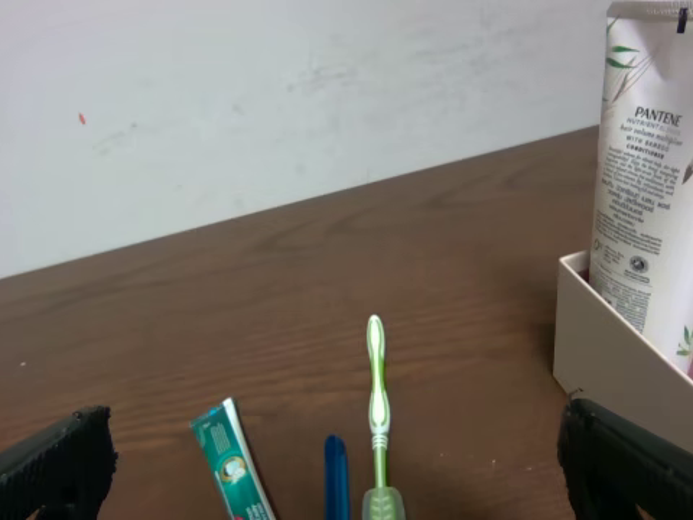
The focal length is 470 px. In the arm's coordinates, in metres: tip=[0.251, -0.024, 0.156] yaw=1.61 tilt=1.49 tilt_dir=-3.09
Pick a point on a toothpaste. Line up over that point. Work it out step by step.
Toothpaste: pixel (228, 470)
Where the gripper would land: below the picture
Error right in the picture ~ -0.089 m
Error up in the picture ~ 0.110 m
Picture right, in the arm's axes = (cos(yaw), sin(yaw)) = (cos(1.61), sin(1.61)) = (-0.039, 0.999)
Picture up, in the arm's axes = (-sin(yaw), cos(yaw)) = (-0.999, -0.039)
Move = error right * picture right + error up * picture up = -0.089 * (-0.039, 0.999) + 0.110 * (-0.999, -0.039) = (-0.106, -0.093) m
Goal = tip + move = (0.251, -0.024) + (-0.106, -0.093) = (0.145, -0.117) m
Length of the move = sqrt((-0.106)**2 + (-0.093)**2) = 0.141 m
Lined up to begin with (within 0.02 m)? 0.141 >= 0.02, so no
